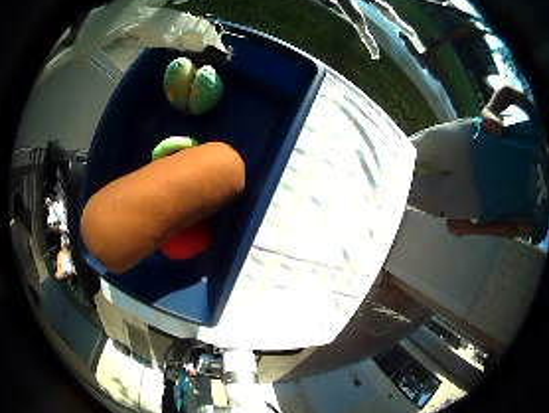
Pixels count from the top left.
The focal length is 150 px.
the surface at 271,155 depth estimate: 172 mm
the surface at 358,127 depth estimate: 271 mm
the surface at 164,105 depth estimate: 175 mm
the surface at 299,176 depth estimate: 260 mm
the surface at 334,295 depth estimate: 340 mm
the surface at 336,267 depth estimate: 321 mm
